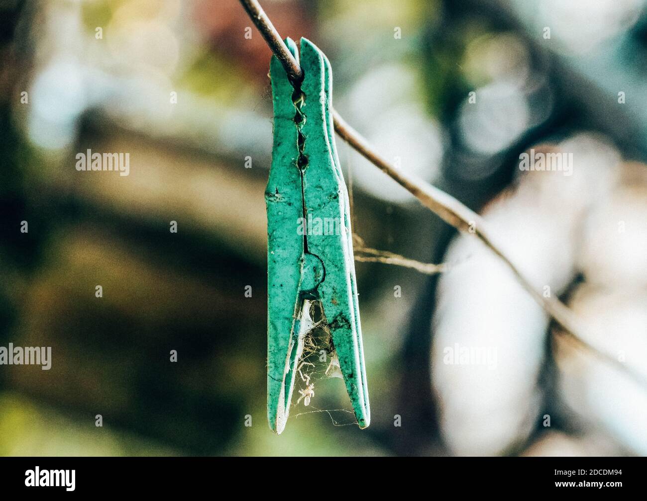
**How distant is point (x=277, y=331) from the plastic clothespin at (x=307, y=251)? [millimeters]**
16

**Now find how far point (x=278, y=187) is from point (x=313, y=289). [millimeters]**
20

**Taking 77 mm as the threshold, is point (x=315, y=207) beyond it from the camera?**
Yep.

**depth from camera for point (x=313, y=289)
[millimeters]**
104

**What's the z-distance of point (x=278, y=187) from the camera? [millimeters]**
103

